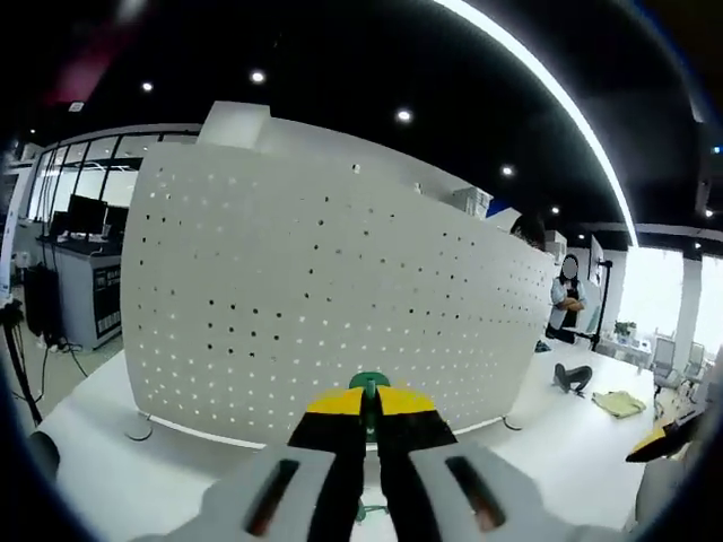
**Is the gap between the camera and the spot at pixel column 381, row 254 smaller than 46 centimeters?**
yes

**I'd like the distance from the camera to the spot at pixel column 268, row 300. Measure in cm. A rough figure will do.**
23 centimeters

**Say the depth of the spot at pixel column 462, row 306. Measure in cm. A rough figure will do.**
31 centimeters

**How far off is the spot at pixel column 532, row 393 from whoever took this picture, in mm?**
528 millimeters

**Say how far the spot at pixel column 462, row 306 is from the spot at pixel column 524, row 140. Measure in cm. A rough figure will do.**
321 centimeters

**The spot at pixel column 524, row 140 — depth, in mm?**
2184 millimeters

